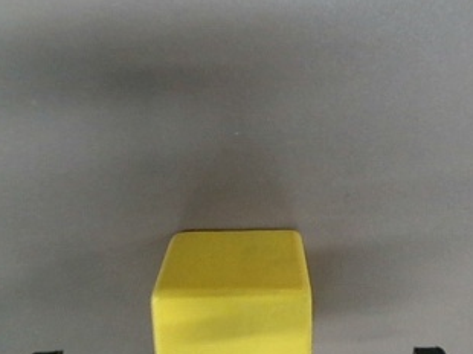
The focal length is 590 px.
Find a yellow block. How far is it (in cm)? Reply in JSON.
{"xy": [232, 295], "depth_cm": 18.0}
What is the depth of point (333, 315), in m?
0.233
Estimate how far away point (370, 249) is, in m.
0.227
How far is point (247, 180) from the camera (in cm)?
21.9
